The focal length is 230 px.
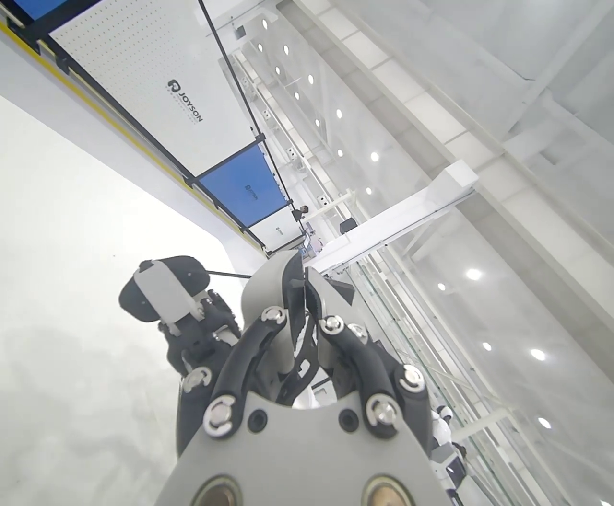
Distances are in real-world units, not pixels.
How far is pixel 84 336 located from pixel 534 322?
3.73 m

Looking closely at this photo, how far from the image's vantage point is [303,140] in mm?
4909

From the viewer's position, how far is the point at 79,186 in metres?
0.31

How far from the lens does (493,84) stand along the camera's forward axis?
1835 mm

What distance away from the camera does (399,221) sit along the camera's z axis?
259.3 cm

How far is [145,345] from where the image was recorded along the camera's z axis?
29.5 cm

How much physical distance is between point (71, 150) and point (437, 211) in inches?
115.74

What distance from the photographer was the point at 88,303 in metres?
0.25

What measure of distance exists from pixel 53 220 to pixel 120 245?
9.0 cm

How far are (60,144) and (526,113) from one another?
115.58 inches

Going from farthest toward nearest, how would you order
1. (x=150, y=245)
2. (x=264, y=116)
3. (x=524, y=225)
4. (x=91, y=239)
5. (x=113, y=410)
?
(x=264, y=116) > (x=524, y=225) > (x=150, y=245) > (x=91, y=239) > (x=113, y=410)

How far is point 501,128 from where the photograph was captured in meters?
1.97

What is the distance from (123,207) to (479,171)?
110.94 inches

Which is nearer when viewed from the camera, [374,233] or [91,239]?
[91,239]

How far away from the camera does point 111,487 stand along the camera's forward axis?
17.5 centimetres

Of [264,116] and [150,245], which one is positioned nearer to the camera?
[150,245]

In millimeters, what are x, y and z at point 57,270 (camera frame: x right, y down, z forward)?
(-269, 5, 233)

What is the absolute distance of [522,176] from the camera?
1.98 meters

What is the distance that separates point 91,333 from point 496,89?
9.900ft

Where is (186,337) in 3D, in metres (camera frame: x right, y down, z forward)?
(-0.097, 0.061, 0.185)

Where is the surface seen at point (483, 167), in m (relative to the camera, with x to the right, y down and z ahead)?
(1.790, -0.965, 2.100)

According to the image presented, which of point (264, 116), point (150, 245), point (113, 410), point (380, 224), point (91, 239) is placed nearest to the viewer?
point (113, 410)

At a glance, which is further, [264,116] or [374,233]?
[264,116]
